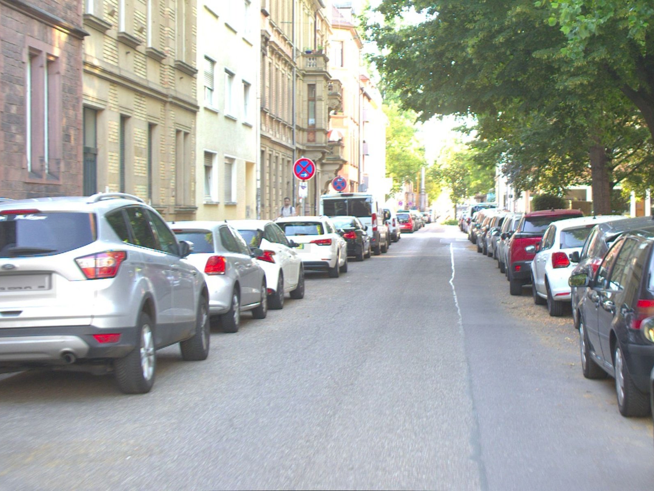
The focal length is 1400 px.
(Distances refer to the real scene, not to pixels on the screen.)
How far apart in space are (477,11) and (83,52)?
11.8 m

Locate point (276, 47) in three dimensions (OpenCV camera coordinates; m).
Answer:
(-1.84, -7.13, 50.65)

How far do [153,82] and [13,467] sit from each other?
22875 mm

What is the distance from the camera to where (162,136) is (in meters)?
32.5

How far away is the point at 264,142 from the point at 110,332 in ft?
123

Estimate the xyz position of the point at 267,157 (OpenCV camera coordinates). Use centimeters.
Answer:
(-210, -308, 4964)

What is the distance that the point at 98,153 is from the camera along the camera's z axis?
2745 centimetres

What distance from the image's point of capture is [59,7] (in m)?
23.5

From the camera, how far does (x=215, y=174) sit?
1527 inches

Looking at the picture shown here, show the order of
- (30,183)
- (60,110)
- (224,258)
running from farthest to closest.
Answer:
(60,110), (30,183), (224,258)

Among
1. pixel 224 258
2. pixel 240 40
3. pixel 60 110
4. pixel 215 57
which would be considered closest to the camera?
pixel 224 258

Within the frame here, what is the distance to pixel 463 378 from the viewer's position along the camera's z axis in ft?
42.8

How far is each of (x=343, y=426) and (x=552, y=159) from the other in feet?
207

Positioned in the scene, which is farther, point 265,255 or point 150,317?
point 265,255

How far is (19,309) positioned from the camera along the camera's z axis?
36.4 ft

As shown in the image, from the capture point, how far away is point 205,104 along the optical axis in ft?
121

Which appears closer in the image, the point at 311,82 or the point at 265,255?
the point at 265,255

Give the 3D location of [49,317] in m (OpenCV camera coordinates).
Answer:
(-2.19, 0.56, 11.00)

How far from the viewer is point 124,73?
2859 cm

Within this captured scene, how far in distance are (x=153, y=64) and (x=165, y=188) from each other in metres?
3.47

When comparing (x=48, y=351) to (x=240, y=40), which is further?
(x=240, y=40)

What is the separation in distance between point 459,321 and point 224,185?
74.4 feet

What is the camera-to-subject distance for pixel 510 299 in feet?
79.0
